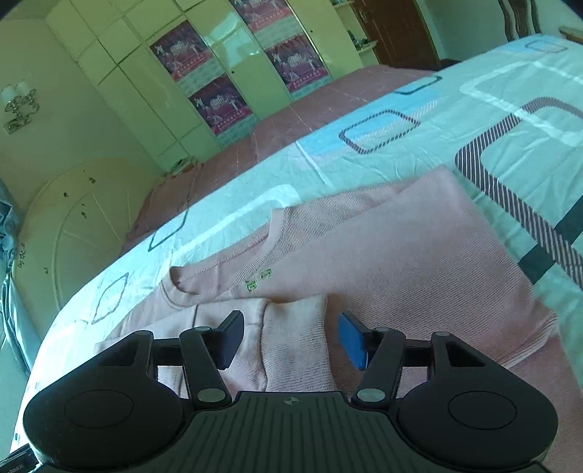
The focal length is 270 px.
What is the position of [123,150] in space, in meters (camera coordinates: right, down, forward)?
(-1.345, -0.808, 1.763)

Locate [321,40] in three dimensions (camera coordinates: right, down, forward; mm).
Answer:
(251, -1784, 1781)

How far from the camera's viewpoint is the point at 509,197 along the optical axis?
0.604 feet

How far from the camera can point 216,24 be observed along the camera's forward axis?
155.2cm

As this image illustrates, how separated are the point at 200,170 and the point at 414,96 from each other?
1659mm

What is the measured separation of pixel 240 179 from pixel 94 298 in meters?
0.429

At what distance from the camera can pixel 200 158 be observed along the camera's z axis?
228.5 cm

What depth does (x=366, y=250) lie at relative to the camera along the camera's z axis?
8.67 inches

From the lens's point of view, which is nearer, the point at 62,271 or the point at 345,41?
the point at 62,271

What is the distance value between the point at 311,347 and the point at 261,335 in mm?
47

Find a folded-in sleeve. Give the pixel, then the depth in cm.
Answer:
(295, 342), 19.7 cm

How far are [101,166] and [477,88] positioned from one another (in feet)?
6.447

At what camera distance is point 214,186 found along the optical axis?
1389 mm

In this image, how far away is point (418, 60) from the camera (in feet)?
7.472

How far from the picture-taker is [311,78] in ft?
6.540

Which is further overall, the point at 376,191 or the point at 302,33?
the point at 302,33

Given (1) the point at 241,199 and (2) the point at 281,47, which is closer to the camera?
(1) the point at 241,199

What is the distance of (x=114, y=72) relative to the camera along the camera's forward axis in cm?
156.5
